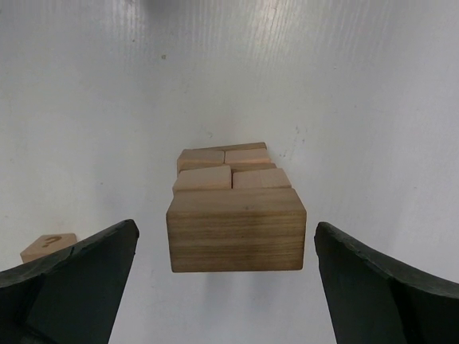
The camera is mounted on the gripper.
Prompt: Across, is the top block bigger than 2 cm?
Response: Yes.

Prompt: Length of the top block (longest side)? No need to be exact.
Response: About 6 cm.

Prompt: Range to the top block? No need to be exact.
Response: About 13 cm.

